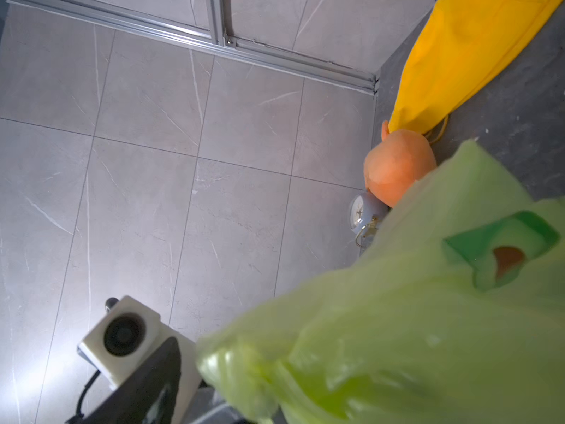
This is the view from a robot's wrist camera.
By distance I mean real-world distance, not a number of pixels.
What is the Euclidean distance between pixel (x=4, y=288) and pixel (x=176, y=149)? roughly 473 millimeters
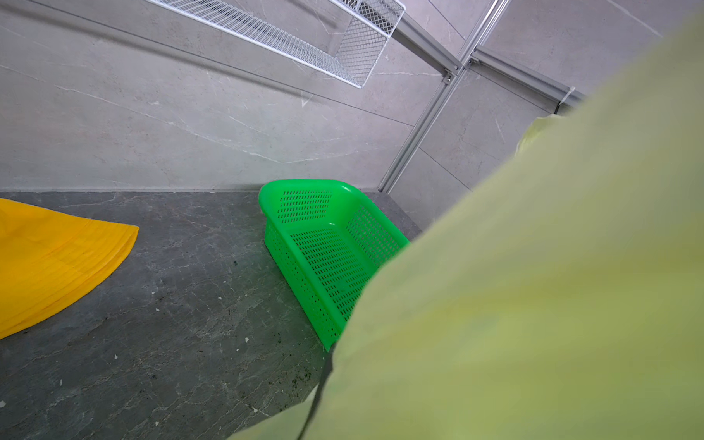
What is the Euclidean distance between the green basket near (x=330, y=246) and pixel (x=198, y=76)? roughly 369 millimeters
